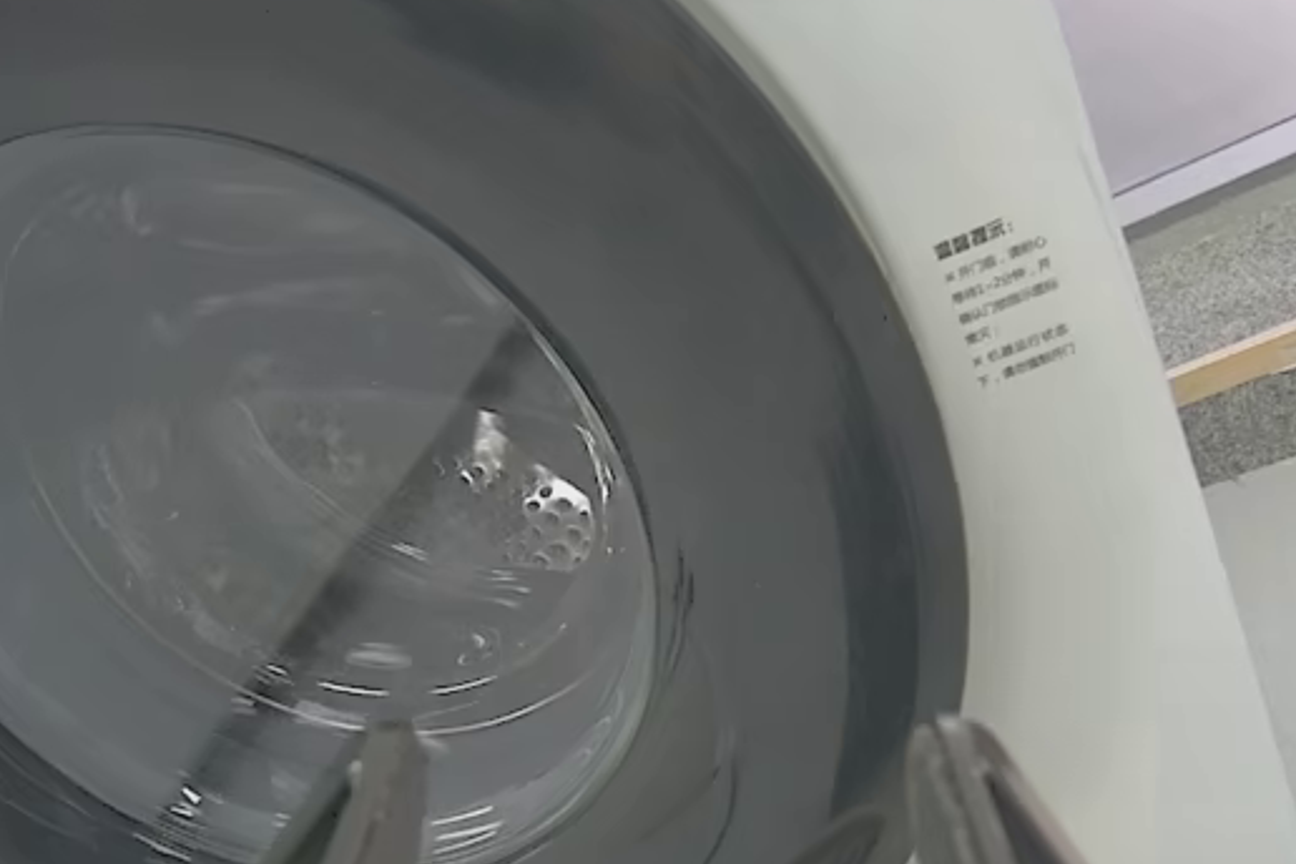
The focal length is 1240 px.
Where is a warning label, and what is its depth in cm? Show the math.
Location: (1003, 285)
Endpoints: (983, 225), (1029, 374)
Apparent size = sqrt((1029 - 983)^2 + (374 - 225)^2) = 156 px
Actual size: about 4.3 cm
Depth = focal length * actual size / apparent size = 1240 * 4.3 / 156 = 34.2 cm
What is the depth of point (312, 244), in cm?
37.8
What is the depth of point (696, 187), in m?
0.295
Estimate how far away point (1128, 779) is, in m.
0.409
